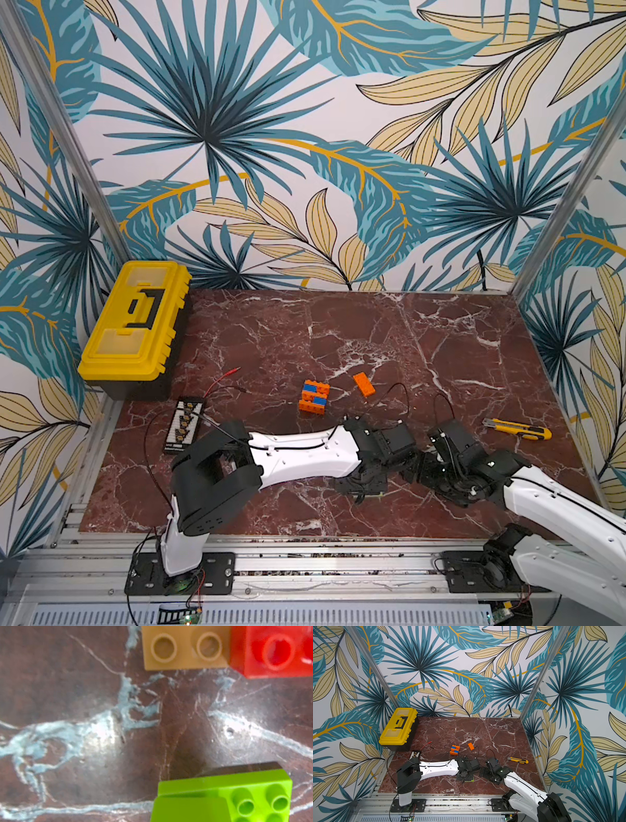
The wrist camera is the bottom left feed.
range to the surface at 126,794 (centimeters)	12
nearest pick (the marble table at 1,684, the surface at 113,819)	marble table at 1,684
the surface at 256,814 depth estimate (centimeters)	11
3D distance between the surface at 177,683 and the marble table at 1,684 (centimeters)	7
